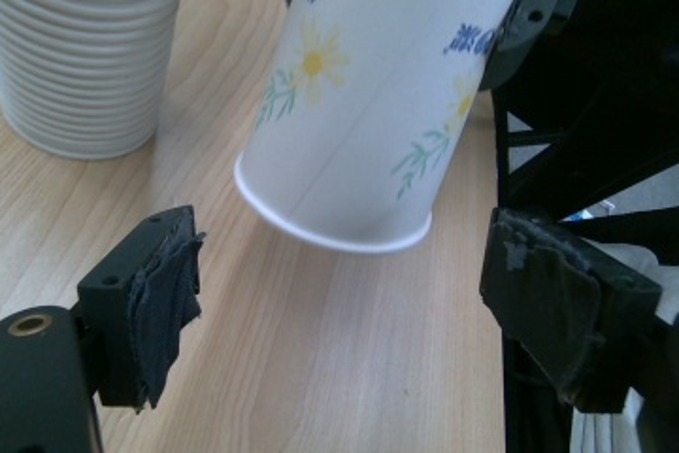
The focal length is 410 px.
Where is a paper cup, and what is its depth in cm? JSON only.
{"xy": [376, 74], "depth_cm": 9.5}
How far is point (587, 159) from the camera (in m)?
0.391
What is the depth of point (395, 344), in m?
0.216
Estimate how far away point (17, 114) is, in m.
0.177
